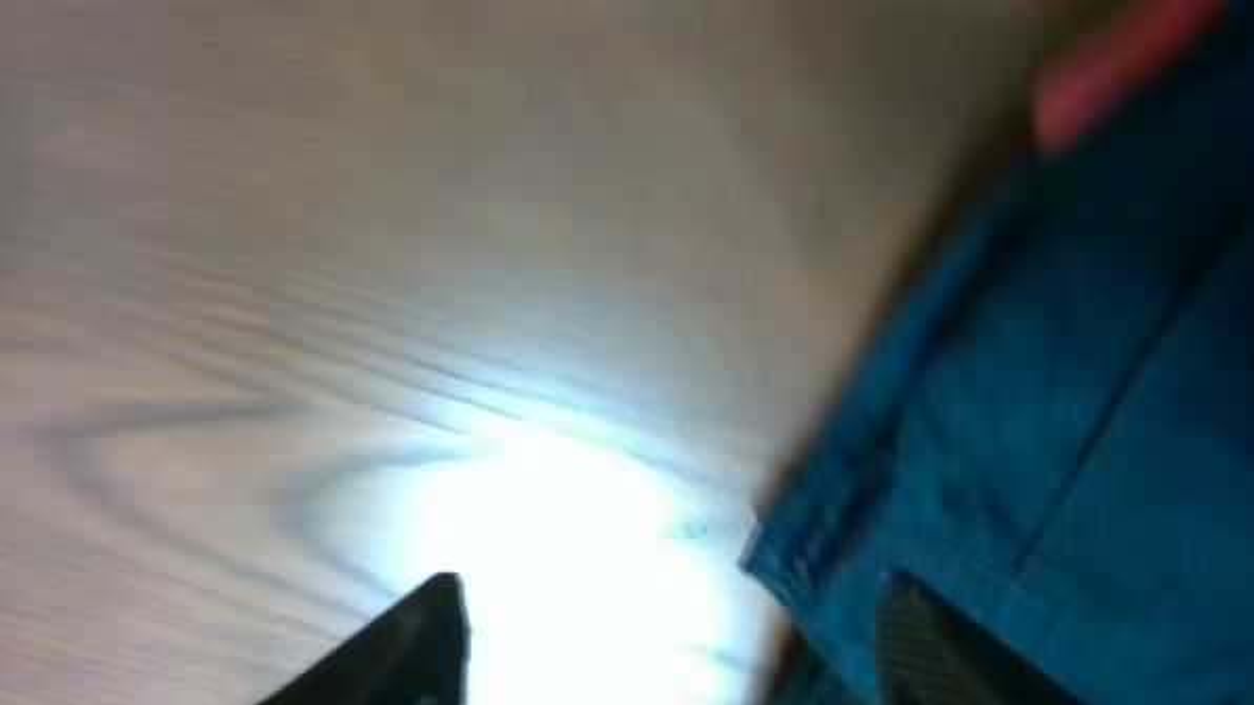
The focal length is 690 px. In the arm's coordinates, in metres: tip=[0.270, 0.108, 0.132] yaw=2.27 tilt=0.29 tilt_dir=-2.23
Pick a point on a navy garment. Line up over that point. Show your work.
Navy garment: pixel (1078, 461)
Spot straight below the gripper: (695, 415)
Gap right in the picture ~ 0.120 m
Gap up in the picture ~ -0.007 m
Picture right, in the arm's axes = (cos(yaw), sin(yaw)) = (cos(2.27), sin(2.27)) = (-0.644, 0.765)
Picture up, in the arm's axes = (-sin(yaw), cos(yaw)) = (-0.765, -0.644)
Move = gap right * picture right + gap up * picture up = 0.120 * (-0.644, 0.765) + (-0.007) * (-0.765, -0.644) = (-0.072, 0.096) m
Target = tip + move = (0.270, 0.108) + (-0.072, 0.096) = (0.198, 0.204) m
Length of the move = sqrt((-0.072)**2 + 0.096**2) = 0.120 m
Already lined up (within 0.02 m)? 0.120 >= 0.02, so no
